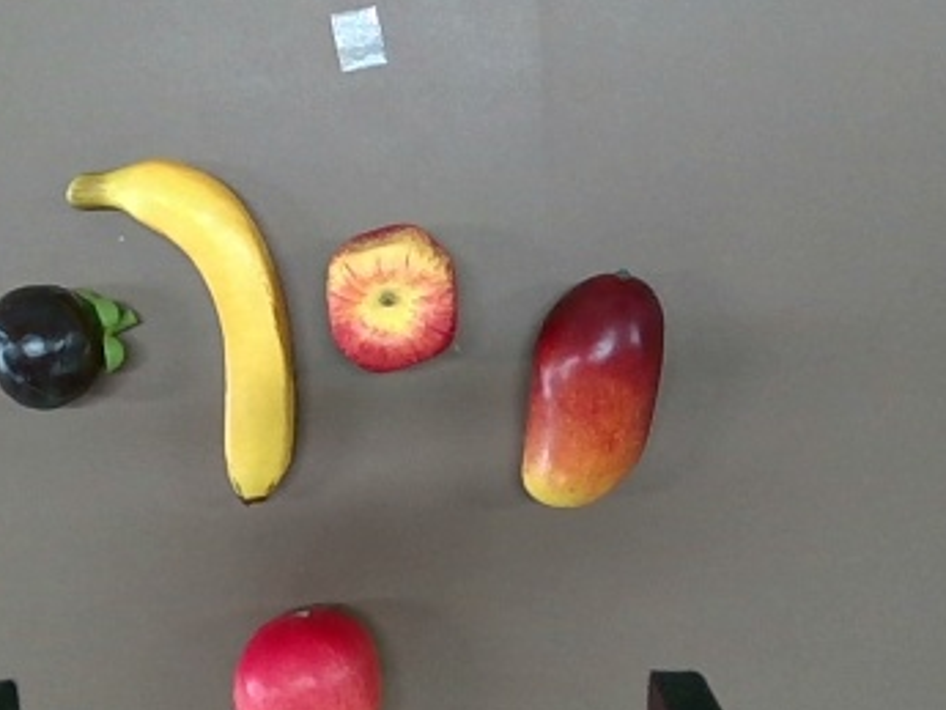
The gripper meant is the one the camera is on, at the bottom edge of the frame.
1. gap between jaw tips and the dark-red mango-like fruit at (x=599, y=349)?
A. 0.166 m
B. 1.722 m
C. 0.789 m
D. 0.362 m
D. 0.362 m
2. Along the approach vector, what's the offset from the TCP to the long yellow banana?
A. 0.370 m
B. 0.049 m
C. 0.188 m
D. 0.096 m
A. 0.370 m
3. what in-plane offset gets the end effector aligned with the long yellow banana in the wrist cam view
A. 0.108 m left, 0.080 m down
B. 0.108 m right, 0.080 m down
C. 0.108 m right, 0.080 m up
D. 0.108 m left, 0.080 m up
D. 0.108 m left, 0.080 m up
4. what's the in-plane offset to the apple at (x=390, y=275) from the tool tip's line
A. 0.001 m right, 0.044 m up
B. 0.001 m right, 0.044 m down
A. 0.001 m right, 0.044 m up
